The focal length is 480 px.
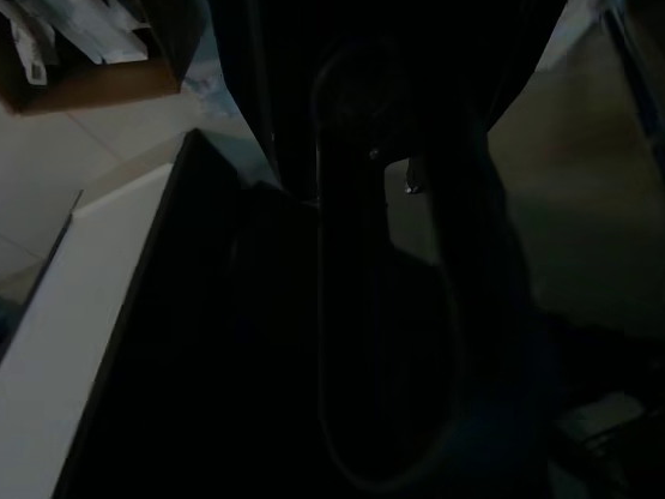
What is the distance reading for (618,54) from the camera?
0.777m

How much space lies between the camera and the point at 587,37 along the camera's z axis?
0.759 metres

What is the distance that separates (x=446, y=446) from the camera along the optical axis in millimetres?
120

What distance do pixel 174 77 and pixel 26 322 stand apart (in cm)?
53.3

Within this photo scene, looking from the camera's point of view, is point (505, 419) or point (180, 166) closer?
point (505, 419)

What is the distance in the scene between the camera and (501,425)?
99 millimetres

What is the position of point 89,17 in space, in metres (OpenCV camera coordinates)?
(-0.328, -0.313, 0.628)

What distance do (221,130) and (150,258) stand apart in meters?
0.302

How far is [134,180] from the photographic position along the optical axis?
2.973ft

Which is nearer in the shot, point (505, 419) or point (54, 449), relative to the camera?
point (505, 419)

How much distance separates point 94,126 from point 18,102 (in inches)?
7.73

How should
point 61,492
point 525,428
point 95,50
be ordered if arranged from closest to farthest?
point 525,428, point 61,492, point 95,50

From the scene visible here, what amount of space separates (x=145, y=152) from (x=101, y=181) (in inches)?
5.12

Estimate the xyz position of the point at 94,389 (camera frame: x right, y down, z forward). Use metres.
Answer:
(-0.321, 0.188, 0.626)

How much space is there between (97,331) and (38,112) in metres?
0.341

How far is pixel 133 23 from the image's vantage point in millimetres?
630

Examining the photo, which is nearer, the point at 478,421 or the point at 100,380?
the point at 478,421

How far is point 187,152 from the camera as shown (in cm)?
86.2

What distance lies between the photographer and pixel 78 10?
0.617m

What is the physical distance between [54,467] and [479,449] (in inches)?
25.85

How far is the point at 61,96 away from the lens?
27.71 inches

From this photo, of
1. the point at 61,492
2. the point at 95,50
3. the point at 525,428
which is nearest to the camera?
the point at 525,428

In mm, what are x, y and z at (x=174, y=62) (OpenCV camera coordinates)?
(-214, -253, 637)
